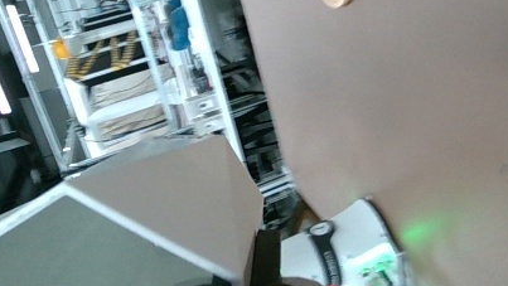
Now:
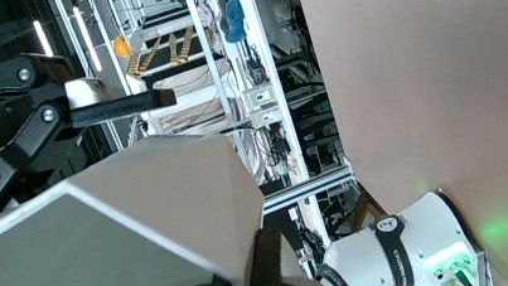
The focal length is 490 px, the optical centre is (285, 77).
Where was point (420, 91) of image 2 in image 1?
[352, 109]
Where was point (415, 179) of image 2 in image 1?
[346, 188]
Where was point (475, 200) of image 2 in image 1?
[397, 207]
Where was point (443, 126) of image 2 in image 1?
[371, 141]
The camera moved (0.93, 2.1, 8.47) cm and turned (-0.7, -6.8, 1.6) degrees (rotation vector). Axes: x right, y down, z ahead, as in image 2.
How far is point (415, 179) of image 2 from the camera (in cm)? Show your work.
Same point in image 1: (346, 188)
Lens distortion: small
Without the rotation = (346, 188) rotated by (0.7, 6.8, -1.6) degrees = (409, 182)
Parallax in x = 409 - 415 = -6 px, too small to triangulate
Depth by eye ≈ 109.2 cm
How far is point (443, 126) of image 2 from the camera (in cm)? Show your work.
Same point in image 1: (371, 141)
Lens distortion: small
Without the rotation = (371, 141) rotated by (0.7, 6.8, -1.6) degrees = (434, 133)
Parallax in x = 434 - 443 = -9 px, too small to triangulate
Depth by eye ≈ 85.3 cm
